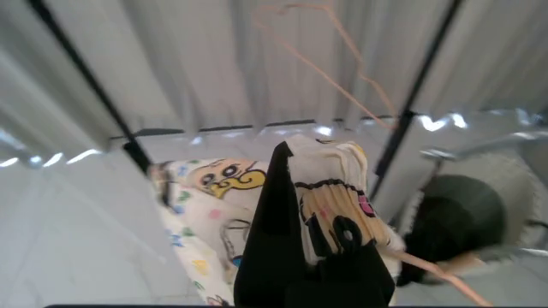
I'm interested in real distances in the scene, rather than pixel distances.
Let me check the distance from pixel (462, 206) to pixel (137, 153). Close to 125 cm.
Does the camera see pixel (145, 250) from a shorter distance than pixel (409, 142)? yes
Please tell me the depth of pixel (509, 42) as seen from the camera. It's roughly 122 cm from the lens.
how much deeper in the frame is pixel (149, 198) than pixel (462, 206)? Estimated 29 cm.
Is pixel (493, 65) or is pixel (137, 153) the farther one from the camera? Pixel (493, 65) sits farther back.
